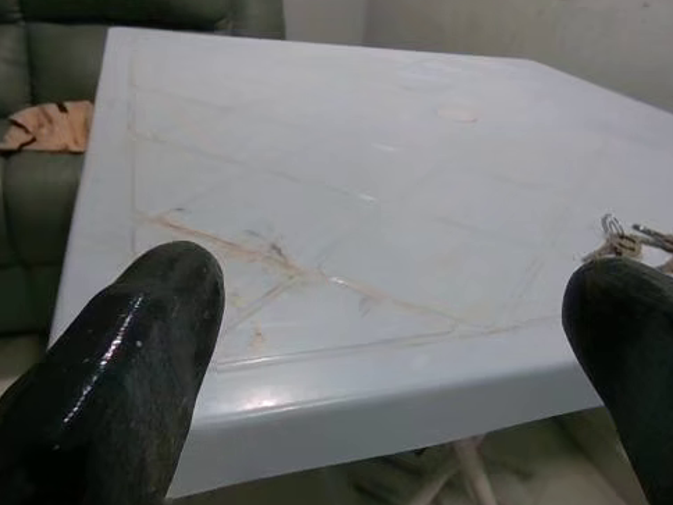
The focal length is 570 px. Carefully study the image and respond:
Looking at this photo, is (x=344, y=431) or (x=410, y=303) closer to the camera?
(x=344, y=431)

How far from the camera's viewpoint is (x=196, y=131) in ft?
1.613

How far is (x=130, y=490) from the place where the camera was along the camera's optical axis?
0.068m

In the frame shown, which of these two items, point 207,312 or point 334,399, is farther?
point 334,399

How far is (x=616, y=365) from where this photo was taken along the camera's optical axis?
85mm

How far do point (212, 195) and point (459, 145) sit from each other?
0.880ft

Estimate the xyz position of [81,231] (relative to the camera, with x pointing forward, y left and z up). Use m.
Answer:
(0.322, 0.145, 0.012)

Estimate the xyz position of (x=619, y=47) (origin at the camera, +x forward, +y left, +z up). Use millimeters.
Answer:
(966, -506, 366)

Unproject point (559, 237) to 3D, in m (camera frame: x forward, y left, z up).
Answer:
(0.394, -0.159, 0.011)

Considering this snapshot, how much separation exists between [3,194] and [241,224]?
788 millimetres

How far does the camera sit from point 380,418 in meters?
0.245

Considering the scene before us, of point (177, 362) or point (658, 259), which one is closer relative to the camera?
point (177, 362)

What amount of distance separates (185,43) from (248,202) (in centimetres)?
50.0

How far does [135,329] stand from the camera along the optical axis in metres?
0.071

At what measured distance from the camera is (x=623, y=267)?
88 millimetres

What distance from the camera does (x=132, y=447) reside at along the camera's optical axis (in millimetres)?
68

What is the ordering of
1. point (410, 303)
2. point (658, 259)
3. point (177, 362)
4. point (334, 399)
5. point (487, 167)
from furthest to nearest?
point (487, 167), point (658, 259), point (410, 303), point (334, 399), point (177, 362)

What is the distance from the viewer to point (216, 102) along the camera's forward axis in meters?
0.573

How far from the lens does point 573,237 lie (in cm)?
39.6

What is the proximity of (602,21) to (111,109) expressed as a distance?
0.892 m

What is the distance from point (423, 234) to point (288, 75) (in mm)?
435

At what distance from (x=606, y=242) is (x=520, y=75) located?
564 millimetres

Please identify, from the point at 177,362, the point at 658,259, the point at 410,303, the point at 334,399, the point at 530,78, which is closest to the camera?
the point at 177,362
